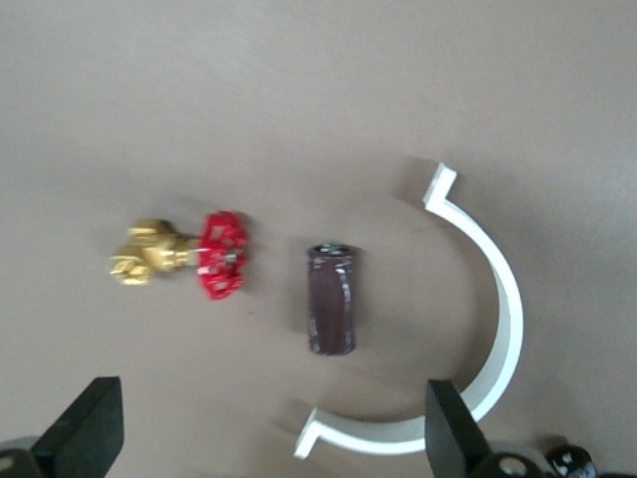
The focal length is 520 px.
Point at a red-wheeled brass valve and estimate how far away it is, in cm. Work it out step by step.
Pixel: (156, 246)
Opposite edges: (115, 254), (245, 254)
Apparent span = 245 - 115 = 130 px
Real span ≈ 7.5 cm
Depth = focal length · real span / apparent span = 520 · 7.5 / 130 = 30.0 cm
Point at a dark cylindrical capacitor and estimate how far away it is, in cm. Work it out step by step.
Pixel: (330, 260)
Opposite edges: (331, 242), (331, 354)
Apparent span = 354 - 242 = 112 px
Real span ≈ 6.7 cm
Depth = focal length · real span / apparent span = 520 · 6.7 / 112 = 31.1 cm
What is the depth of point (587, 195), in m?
0.299
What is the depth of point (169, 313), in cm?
34.1
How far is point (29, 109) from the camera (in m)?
0.329
